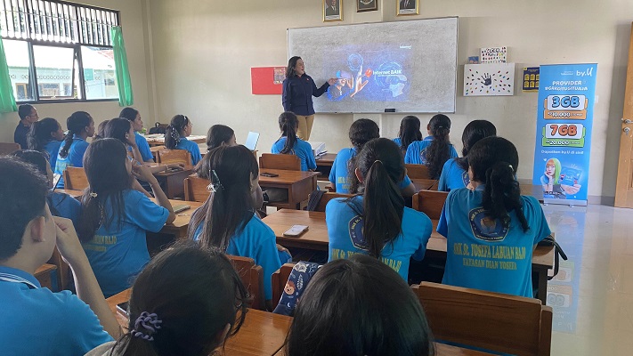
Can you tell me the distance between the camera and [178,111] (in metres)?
7.96

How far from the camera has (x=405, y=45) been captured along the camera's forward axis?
6.15m

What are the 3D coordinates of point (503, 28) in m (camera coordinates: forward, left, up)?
(5.68, -2.22, 1.77)

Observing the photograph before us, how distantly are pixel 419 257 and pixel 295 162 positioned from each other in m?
2.39

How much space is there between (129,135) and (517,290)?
3.51m

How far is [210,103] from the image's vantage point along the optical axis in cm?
768

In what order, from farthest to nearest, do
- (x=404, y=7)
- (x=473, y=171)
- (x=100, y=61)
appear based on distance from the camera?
(x=100, y=61)
(x=404, y=7)
(x=473, y=171)

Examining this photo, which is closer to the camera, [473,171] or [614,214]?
[473,171]

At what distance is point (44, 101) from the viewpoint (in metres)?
6.53

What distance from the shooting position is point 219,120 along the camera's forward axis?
770cm

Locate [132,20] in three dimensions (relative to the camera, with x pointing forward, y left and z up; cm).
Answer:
(769, 296, 252)

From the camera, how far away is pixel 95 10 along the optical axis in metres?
7.15

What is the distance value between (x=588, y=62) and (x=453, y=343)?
5124mm

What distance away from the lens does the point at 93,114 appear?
721 centimetres

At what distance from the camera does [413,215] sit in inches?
74.5

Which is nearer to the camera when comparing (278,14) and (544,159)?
(544,159)

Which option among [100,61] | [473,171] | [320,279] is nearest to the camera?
[320,279]

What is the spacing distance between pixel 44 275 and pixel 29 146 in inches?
122

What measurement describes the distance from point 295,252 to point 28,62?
5548 millimetres

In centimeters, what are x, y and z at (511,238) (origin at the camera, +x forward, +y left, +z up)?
(185, -75, -23)

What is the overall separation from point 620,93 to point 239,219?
5.15m

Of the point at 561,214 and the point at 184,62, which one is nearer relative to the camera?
the point at 561,214

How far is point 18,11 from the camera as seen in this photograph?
616cm
